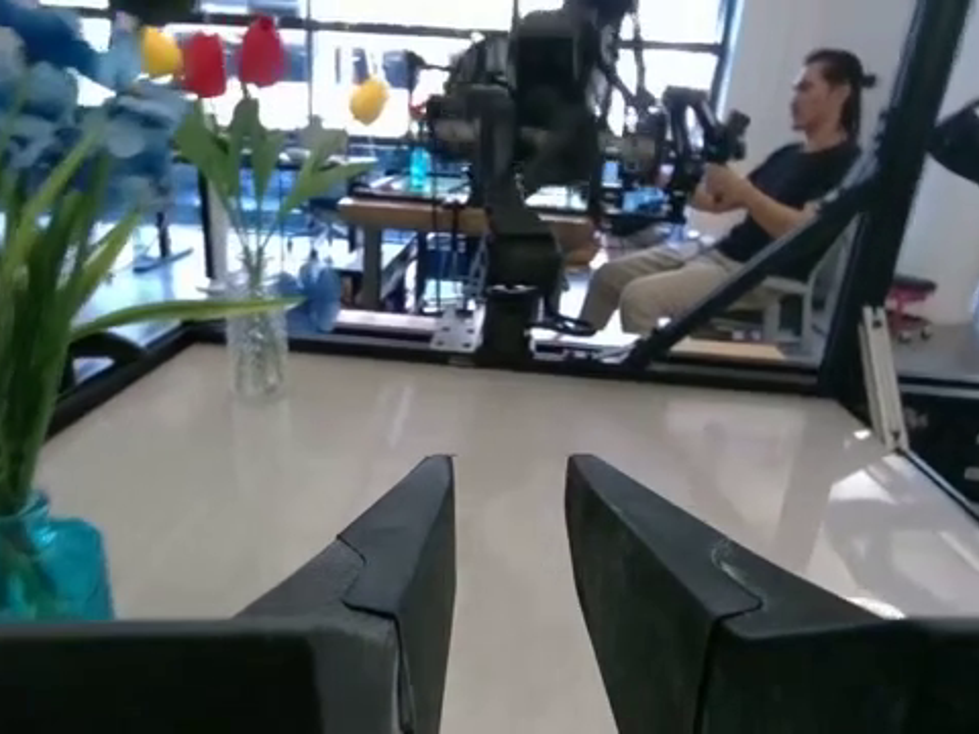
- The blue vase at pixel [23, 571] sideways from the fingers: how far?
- 17.1 cm left.
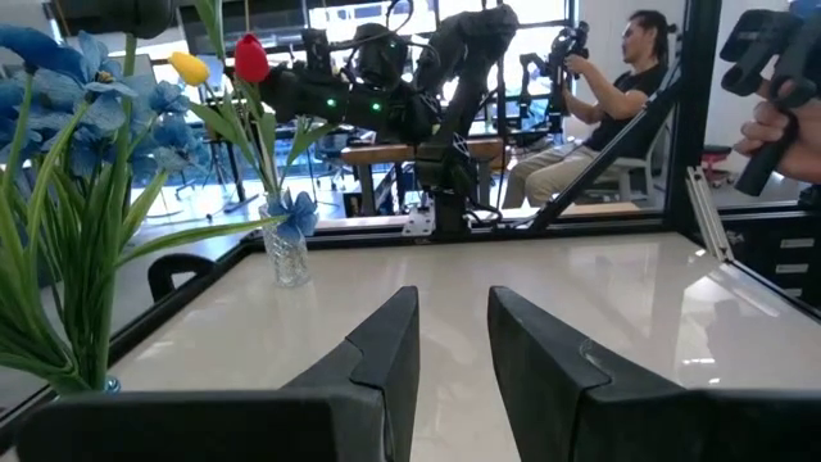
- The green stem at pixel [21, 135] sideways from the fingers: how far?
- 16.3 cm left.
